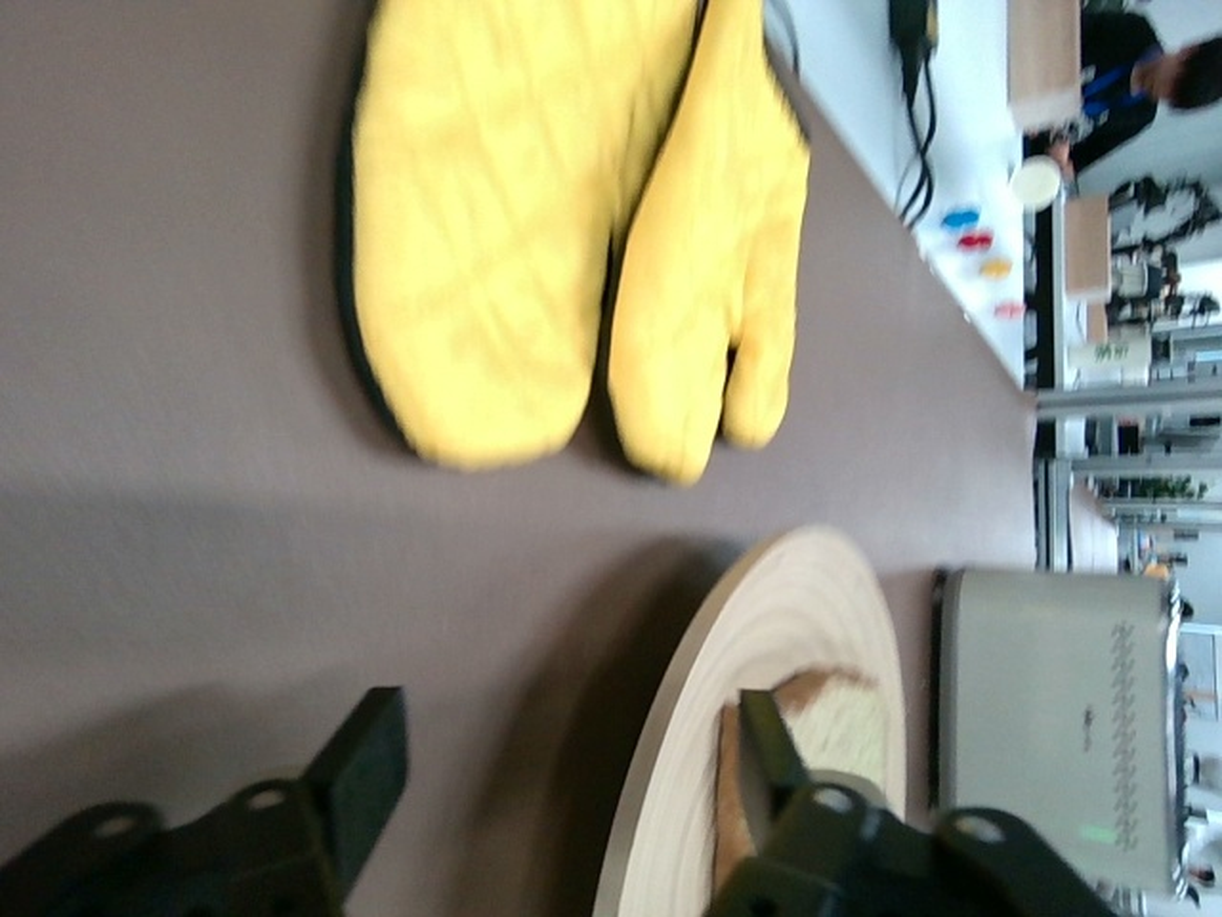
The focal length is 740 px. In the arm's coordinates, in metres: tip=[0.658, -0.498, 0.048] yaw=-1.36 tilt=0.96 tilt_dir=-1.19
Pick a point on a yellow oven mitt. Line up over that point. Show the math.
Yellow oven mitt: pixel (510, 123)
Spot straight below the gripper: (402, 708)
Offset right in the image ≈ 0.024 m
Offset up in the image ≈ 0.165 m
Image right, in the arm's axes = (cos(yaw), sin(yaw)) = (cos(-1.36), sin(-1.36)) = (0.209, -0.978)
Image up, in the arm's axes = (-sin(yaw), cos(yaw)) = (0.978, 0.209)
Move = offset right × image right + offset up × image up = 0.024 × (0.209, -0.978) + 0.165 × (0.978, 0.209) = (0.166, 0.011) m
Target = tip + move = (0.658, -0.498) + (0.166, 0.011) = (0.824, -0.487) m
Length of the move = √(0.166² + 0.011²) = 0.166 m
Lined up already (within 0.02 m)? 0.166 ≥ 0.02, so no
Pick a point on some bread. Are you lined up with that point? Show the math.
Bread: pixel (833, 711)
Spot straight below the gripper: (402, 708)
Offset right in the image ≈ 0.224 m
Offset up in the image ≈ -0.049 m
Image right, in the arm's axes = (cos(yaw), sin(yaw)) = (cos(-1.36), sin(-1.36)) = (0.209, -0.978)
Image up, in the arm's axes = (-sin(yaw), cos(yaw)) = (0.978, 0.209)
Move = offset right × image right + offset up × image up = 0.224 × (0.209, -0.978) + (-0.049) × (0.978, 0.209) = (-0.001, -0.229) m
Target = tip + move = (0.658, -0.498) + (-0.001, -0.229) = (0.657, -0.727) m
Length of the move = √((-0.001)² + (-0.229)²) = 0.229 m
Lined up (within 0.02 m)? 0.229 ≥ 0.02, so no
